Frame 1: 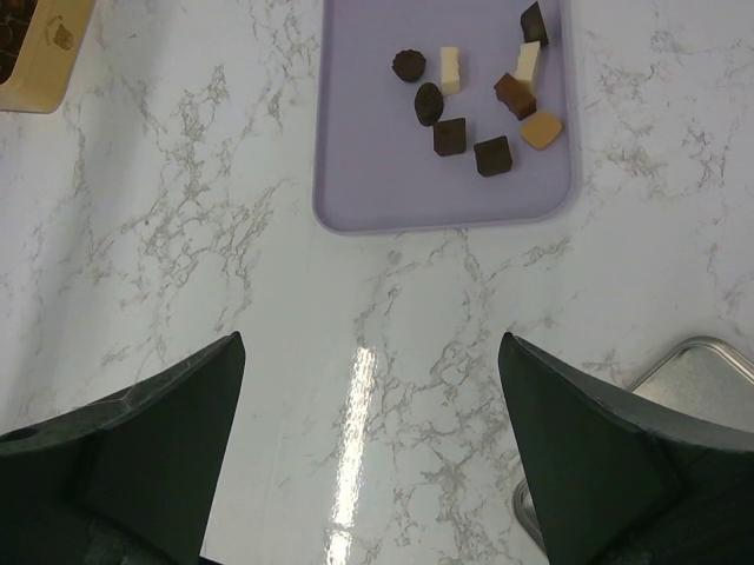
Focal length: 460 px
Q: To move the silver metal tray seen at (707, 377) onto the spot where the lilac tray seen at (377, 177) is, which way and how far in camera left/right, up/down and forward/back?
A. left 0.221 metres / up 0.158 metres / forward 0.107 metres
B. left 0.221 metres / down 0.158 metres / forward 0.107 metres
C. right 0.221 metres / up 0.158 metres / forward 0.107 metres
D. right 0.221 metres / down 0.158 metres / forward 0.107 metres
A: A.
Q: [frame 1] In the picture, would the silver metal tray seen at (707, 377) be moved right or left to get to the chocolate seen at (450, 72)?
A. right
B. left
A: B.
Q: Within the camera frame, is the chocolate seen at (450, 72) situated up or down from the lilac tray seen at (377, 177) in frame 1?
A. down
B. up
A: B.
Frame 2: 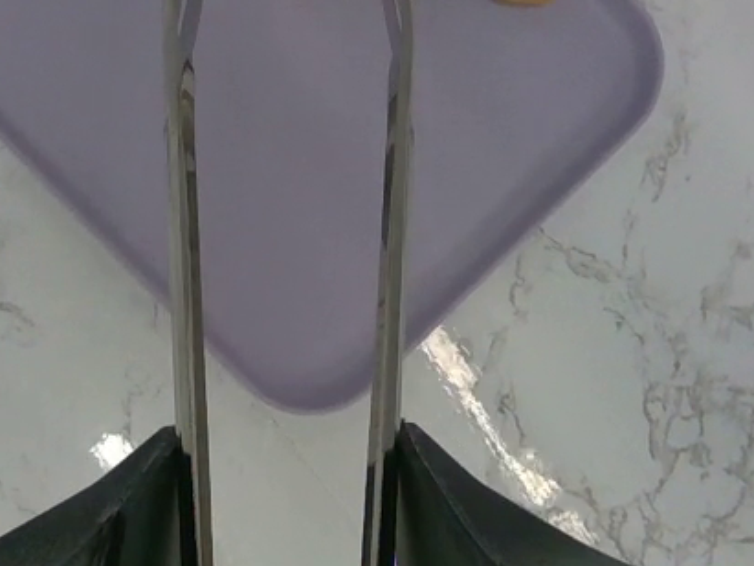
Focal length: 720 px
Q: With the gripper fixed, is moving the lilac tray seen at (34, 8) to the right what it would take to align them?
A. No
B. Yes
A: B.
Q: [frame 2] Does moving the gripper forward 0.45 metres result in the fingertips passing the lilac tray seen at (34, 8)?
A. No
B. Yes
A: B.
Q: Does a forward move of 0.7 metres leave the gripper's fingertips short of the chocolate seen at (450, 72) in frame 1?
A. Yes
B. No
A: B.
